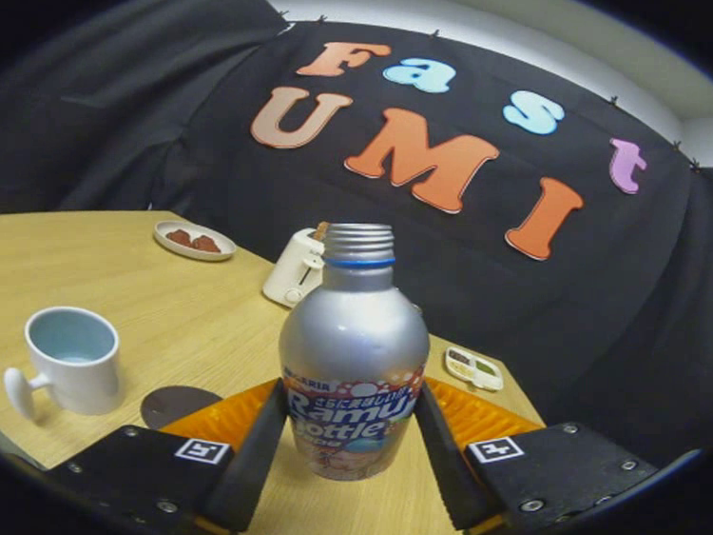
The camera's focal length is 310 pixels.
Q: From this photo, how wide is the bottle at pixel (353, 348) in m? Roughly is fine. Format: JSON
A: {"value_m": 0.06}
